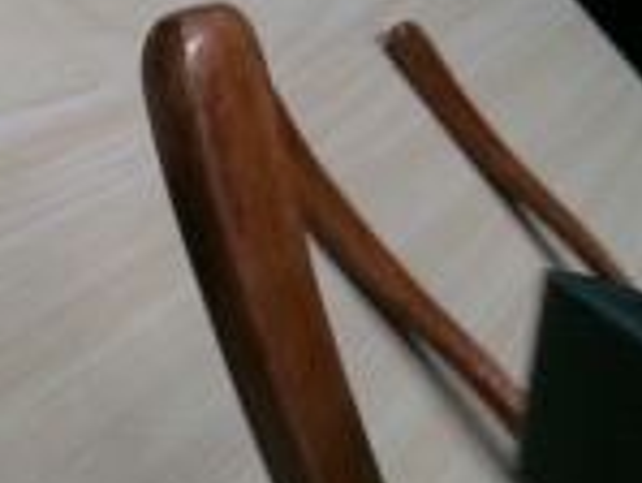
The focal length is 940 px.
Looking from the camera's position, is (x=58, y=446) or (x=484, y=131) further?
(x=484, y=131)

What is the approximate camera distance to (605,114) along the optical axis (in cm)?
40.6

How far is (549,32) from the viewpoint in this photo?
416mm

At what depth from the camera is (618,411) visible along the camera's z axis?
0.306 feet

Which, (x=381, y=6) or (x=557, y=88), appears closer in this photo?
(x=381, y=6)

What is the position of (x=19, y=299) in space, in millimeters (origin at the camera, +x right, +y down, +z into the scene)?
(-47, 9, 140)

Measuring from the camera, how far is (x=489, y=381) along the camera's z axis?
205 millimetres

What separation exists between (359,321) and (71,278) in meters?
0.071

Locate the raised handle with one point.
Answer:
[221, 118]

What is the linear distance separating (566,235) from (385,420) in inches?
4.73

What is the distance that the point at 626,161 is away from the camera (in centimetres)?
38.7

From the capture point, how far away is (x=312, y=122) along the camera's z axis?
0.235 metres

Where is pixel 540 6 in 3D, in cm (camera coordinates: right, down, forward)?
(9.2, -10.2, 43.2)

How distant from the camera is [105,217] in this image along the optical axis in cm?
16.4

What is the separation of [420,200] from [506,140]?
76mm

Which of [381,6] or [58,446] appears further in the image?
[381,6]

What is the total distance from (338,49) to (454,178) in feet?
0.159

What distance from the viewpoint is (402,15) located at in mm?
317
